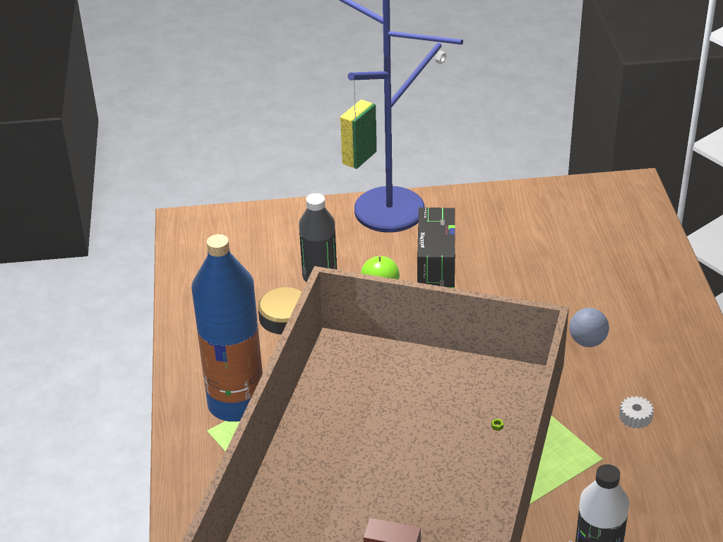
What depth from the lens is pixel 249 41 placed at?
182.70 inches

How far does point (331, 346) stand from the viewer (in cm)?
220.3

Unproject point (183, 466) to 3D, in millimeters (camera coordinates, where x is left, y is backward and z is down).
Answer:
(258, -2017, 284)

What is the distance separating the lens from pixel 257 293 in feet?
7.58

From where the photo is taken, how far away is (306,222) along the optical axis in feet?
7.39

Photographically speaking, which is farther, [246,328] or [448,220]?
[448,220]

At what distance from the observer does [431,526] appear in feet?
6.28

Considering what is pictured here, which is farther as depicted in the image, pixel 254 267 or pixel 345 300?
pixel 254 267

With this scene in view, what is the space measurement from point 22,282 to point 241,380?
1821 mm

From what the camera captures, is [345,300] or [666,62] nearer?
[345,300]

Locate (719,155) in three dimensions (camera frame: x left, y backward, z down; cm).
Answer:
(-70.9, -274.9, -22.8)

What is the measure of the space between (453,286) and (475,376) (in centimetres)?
19.8

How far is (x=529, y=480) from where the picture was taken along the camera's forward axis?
6.195 feet

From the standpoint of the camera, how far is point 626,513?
1.78 m

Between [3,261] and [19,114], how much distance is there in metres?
0.46

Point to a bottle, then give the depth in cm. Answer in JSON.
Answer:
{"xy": [317, 236], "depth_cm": 225.6}

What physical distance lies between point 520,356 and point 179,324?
553 mm

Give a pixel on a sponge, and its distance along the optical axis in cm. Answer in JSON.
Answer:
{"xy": [359, 134], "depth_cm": 228.4}

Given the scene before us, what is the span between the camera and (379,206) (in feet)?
8.09
